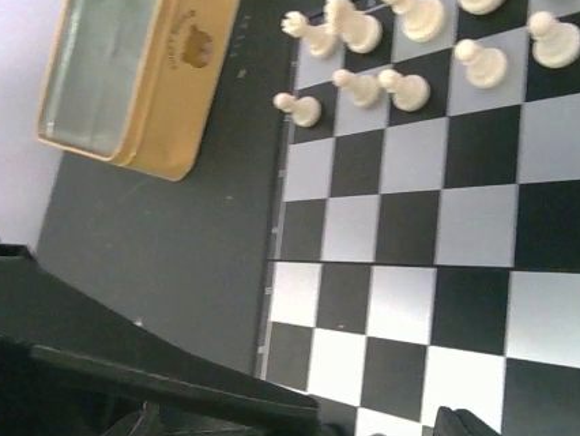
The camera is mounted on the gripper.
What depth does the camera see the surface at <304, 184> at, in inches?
The depth is 11.1 in.
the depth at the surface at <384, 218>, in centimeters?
Depth: 24.2 cm.
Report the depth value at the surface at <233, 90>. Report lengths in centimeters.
37.2 cm, roughly.
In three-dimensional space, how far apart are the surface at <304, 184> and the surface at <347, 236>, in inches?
roughly 1.7 in
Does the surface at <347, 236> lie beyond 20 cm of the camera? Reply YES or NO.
YES
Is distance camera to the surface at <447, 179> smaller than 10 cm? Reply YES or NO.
NO
